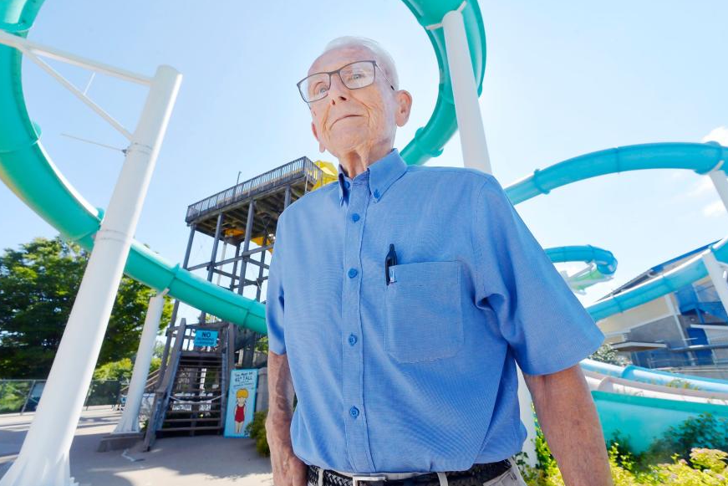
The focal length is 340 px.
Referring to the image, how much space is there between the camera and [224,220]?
49.7 ft

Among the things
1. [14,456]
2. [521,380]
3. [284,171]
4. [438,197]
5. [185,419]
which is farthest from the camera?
[284,171]

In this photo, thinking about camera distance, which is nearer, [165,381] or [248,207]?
[165,381]

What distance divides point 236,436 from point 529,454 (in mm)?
8654

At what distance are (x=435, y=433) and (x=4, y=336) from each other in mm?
26185

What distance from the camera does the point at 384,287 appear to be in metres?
0.94

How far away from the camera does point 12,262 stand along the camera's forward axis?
19666 mm

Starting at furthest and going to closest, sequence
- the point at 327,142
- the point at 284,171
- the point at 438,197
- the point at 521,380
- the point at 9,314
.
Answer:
1. the point at 9,314
2. the point at 284,171
3. the point at 521,380
4. the point at 327,142
5. the point at 438,197

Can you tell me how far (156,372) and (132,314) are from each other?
628cm

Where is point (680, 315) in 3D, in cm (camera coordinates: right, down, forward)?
(1910, 439, 2014)

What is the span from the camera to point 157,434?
9.24 m

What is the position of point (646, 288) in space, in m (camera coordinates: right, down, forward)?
(9.69, 1.55, 11.48)

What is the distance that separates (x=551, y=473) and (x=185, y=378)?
11023mm

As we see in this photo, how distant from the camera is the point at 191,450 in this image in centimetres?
781

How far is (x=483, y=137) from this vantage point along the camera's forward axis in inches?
149

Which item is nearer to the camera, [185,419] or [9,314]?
[185,419]

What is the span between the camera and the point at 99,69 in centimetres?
394

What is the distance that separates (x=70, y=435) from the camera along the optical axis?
10.6 feet

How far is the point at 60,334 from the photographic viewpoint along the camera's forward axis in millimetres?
18680

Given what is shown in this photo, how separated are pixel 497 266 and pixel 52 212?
7250mm

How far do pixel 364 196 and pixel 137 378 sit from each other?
10.0 m

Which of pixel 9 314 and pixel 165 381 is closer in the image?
pixel 165 381

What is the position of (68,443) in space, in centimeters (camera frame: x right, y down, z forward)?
(-286, 194, 318)
